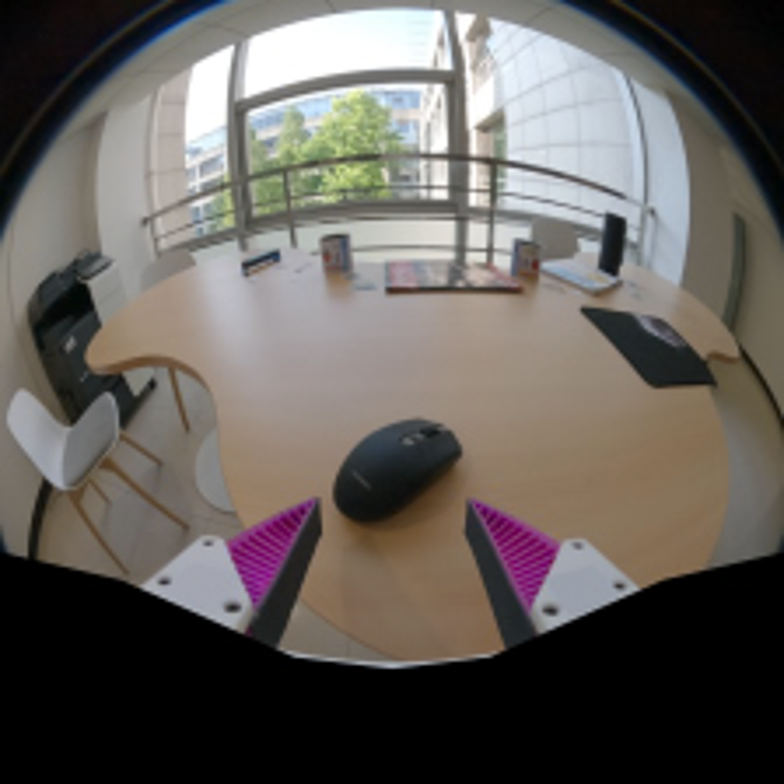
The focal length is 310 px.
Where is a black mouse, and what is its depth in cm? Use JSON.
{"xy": [386, 470], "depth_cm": 20.7}
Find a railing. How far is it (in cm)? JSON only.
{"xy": [299, 201], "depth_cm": 167.1}
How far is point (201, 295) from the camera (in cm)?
65.7
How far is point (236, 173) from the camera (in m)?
1.501
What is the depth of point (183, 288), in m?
0.752
